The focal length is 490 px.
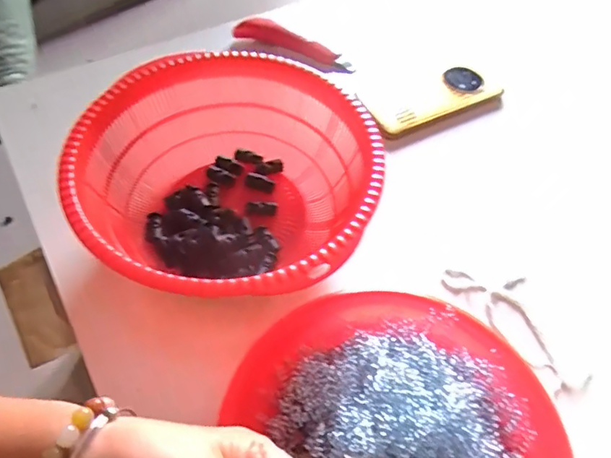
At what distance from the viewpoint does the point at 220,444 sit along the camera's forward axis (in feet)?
0.81

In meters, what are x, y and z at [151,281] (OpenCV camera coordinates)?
(-0.095, 0.032, 0.306)

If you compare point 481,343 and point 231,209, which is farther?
point 231,209

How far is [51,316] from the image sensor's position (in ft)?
2.09

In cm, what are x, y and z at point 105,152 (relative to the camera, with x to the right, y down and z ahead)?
(-16.2, -6.2, 40.0)

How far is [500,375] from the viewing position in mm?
357

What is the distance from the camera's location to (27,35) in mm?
941

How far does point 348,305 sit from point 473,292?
118 mm

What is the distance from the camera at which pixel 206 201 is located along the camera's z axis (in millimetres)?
425

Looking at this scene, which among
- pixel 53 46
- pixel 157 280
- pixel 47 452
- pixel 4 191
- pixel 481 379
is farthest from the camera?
pixel 53 46

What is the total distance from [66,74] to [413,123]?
36.4 cm

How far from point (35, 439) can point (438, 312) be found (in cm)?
27.1

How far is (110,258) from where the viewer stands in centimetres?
30.9

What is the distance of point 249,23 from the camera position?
587mm

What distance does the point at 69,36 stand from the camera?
4.109ft

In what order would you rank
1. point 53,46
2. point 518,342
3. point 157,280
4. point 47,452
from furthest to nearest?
point 53,46 → point 518,342 → point 157,280 → point 47,452

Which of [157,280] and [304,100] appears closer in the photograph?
[157,280]

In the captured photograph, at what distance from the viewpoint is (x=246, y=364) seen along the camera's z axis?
0.35 m

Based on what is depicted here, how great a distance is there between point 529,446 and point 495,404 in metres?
0.03

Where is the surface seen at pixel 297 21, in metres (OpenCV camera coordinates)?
(-0.012, -0.318, 0.756)

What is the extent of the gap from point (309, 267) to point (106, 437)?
150 millimetres

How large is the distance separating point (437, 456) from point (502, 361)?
10.0cm
